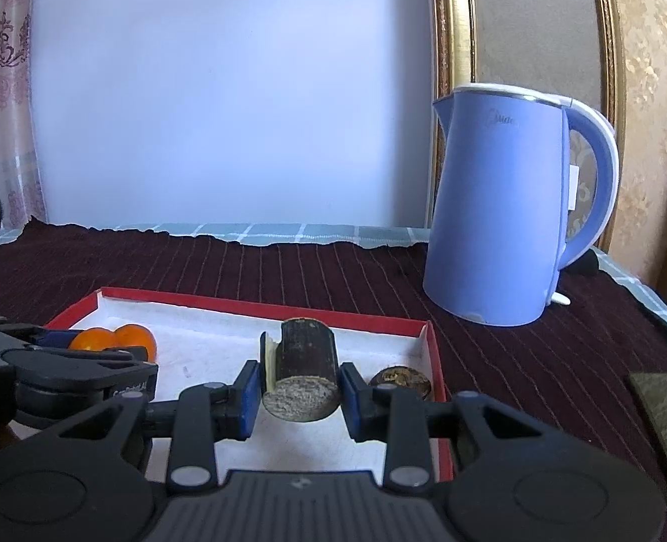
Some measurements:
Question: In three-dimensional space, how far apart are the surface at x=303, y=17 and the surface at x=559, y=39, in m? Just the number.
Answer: 0.547

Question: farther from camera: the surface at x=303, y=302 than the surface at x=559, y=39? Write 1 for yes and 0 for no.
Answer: 0

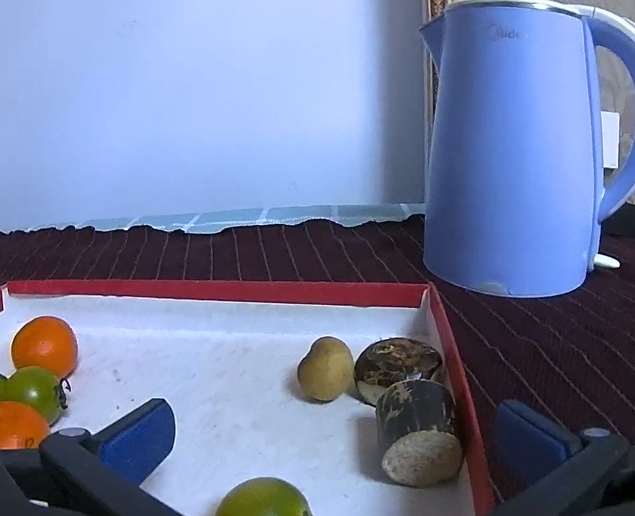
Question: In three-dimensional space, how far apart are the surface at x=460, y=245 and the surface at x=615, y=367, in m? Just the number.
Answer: 0.163

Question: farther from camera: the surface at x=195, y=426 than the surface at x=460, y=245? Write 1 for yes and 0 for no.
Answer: 0

